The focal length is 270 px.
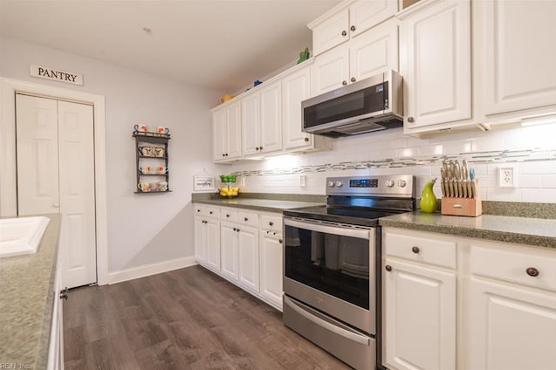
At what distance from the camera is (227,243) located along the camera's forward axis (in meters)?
2.91

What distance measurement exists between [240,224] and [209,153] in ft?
5.18

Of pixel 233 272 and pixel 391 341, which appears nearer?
pixel 391 341

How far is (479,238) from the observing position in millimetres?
1181

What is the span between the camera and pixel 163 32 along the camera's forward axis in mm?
2469

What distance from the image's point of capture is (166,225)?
3456 mm

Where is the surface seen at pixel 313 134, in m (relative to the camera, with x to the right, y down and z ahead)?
(0.32, -0.45, 2.38)

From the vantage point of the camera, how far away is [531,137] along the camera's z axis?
5.00 ft

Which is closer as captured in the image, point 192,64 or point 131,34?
point 131,34

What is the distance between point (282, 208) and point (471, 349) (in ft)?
4.64

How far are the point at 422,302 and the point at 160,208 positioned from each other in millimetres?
3044

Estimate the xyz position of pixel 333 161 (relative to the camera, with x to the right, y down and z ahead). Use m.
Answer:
(0.53, -0.22, 2.56)

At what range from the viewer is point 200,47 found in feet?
8.97

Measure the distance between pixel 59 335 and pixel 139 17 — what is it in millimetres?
2365

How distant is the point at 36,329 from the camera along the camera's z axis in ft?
1.34

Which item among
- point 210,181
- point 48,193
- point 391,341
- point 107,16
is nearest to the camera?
point 391,341

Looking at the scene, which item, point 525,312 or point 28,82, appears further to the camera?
point 28,82

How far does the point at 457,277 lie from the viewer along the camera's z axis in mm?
1252

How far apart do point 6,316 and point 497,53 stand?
2.04 m

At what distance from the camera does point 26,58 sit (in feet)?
8.54

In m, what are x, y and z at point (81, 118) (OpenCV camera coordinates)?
(-2.16, -0.73, 2.95)

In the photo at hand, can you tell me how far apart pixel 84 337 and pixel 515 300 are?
265 cm

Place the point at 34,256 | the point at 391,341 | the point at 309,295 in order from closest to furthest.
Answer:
1. the point at 34,256
2. the point at 391,341
3. the point at 309,295
